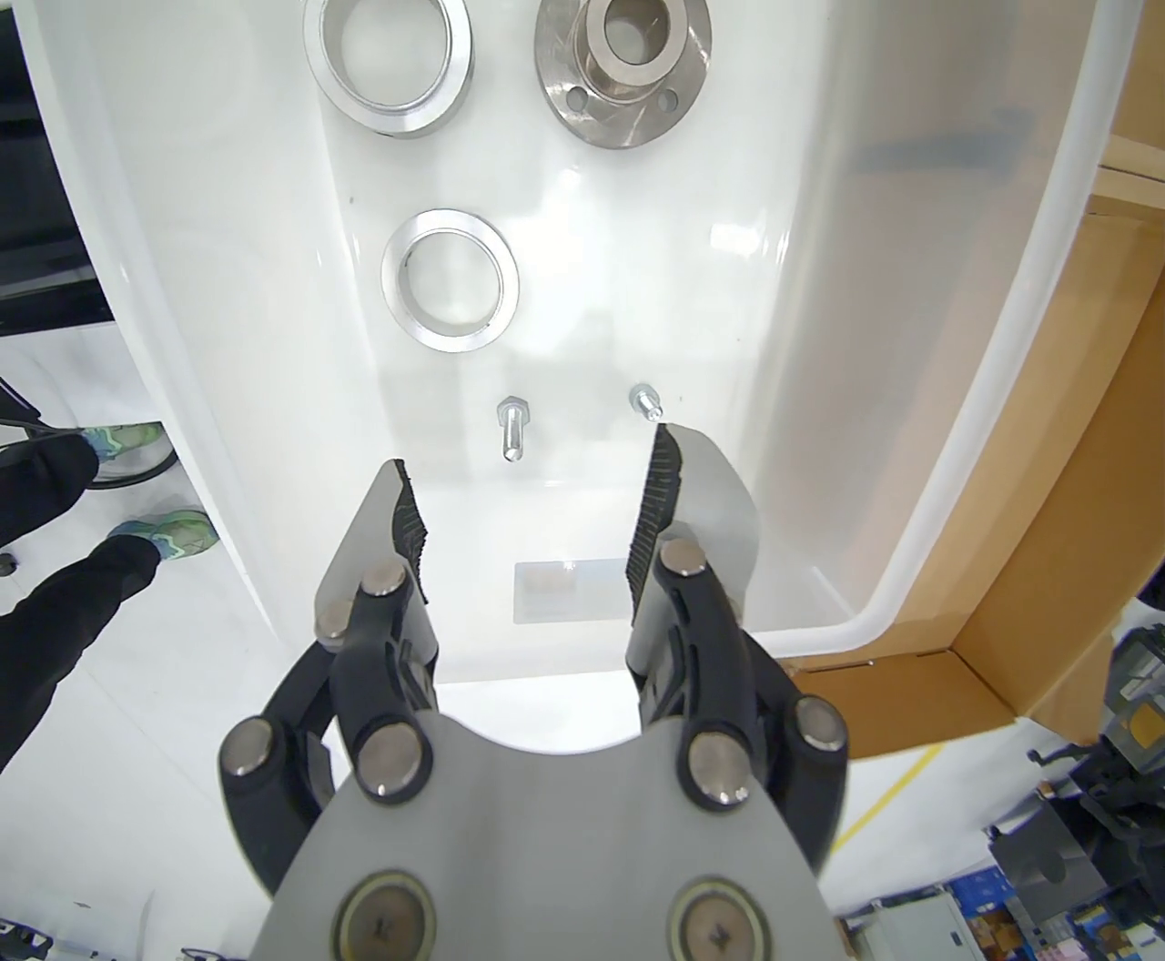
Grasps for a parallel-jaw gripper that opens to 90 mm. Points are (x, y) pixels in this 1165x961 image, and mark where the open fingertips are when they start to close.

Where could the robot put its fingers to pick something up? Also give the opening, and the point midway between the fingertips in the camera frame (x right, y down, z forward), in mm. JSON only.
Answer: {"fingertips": [[480, 428], [547, 422]], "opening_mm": 30, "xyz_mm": [-22, -17, 198]}

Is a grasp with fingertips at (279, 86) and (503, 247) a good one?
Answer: No

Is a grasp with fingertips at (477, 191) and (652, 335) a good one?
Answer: No

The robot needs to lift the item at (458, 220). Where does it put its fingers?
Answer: [[377, 202], [520, 349]]

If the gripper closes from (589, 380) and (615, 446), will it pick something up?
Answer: No

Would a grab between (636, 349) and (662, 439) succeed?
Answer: Yes

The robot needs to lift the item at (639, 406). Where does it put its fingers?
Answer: [[639, 369], [653, 425]]

